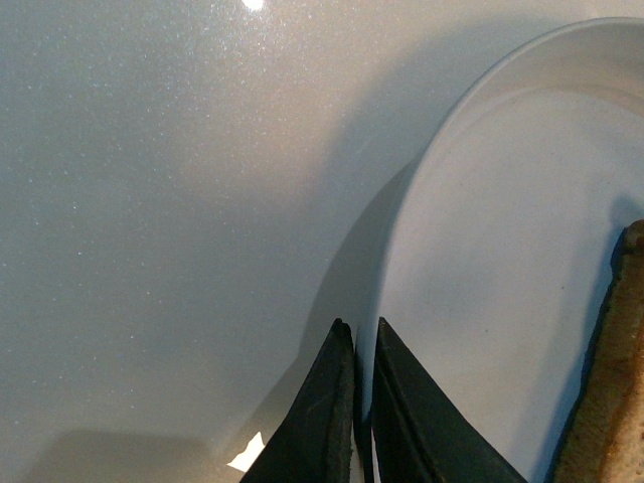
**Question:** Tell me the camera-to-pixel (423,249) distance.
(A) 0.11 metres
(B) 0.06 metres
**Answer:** A

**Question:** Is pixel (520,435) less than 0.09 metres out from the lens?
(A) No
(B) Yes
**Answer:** A

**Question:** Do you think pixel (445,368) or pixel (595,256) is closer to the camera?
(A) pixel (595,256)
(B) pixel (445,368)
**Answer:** B

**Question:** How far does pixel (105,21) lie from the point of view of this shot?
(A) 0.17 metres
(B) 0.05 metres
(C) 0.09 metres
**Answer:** C

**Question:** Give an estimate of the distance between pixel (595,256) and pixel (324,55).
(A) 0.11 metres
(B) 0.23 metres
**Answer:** A

